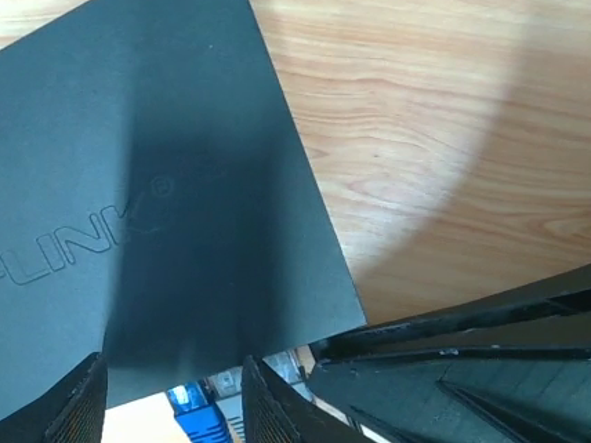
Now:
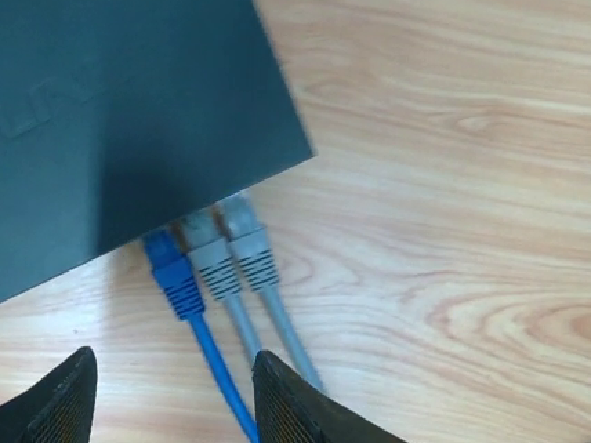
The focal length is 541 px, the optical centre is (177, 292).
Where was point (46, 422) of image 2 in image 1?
on the gripper
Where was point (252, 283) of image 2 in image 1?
hidden
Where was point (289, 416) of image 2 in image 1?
on the gripper
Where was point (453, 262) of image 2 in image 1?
hidden
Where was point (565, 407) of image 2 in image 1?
out of view
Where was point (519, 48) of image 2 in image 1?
out of view
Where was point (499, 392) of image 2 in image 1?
out of view
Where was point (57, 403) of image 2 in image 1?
on the gripper
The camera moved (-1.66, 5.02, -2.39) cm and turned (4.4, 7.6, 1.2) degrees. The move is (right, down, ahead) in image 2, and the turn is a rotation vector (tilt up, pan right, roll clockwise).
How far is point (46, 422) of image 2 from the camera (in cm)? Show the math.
Same point in image 1: it moves with the camera, so can't triangulate
Depth by eye ~ 9.4 cm
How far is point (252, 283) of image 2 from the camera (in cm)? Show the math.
Same point in image 1: hidden, so can't triangulate
Depth by eye ~ 18.8 cm
